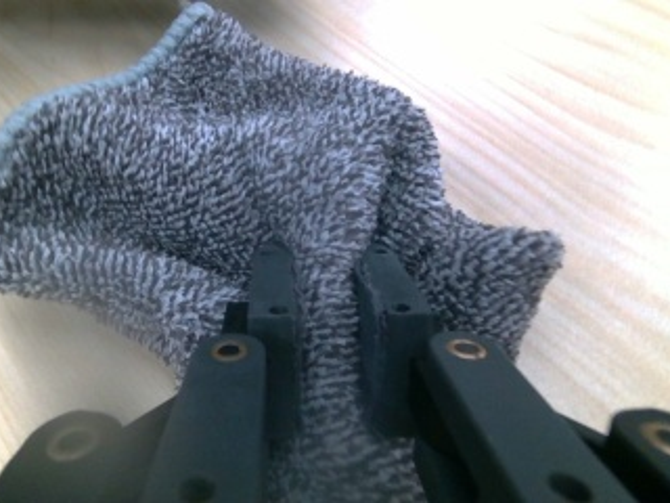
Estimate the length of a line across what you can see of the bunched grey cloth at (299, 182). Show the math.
True size ≈ 8.0 cm
Opposite edges: (170, 363), (373, 81)
Apparent size = √((373 − 170)² + (363 − 81)²) = 347 px
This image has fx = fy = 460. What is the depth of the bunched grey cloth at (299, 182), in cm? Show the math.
Depth = focal length × true size / apparent size = 460 × 8.0 / 347 = 10.6 cm
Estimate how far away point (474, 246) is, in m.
0.095
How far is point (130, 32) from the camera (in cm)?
17.4
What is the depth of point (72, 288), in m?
0.095
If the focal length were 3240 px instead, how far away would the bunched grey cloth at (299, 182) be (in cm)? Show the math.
Depth = focal length × true size / apparent size = 3240 × 8.0 / 347 = 74.7 cm
